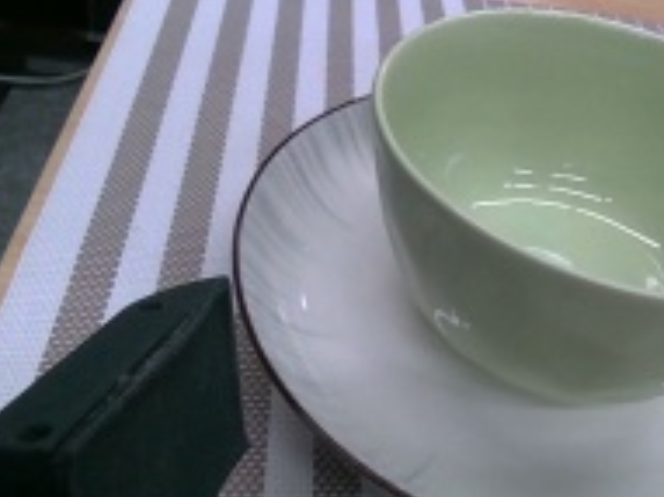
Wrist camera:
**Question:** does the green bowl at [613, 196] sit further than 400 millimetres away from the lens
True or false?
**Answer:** false

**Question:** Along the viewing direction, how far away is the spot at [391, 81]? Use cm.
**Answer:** 18.9 centimetres

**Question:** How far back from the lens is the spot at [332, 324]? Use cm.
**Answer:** 20.8 centimetres

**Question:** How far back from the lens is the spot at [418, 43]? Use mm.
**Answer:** 200 millimetres

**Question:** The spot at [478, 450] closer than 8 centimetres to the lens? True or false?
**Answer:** false

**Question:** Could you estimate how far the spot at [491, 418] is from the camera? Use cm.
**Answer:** 19.3 centimetres

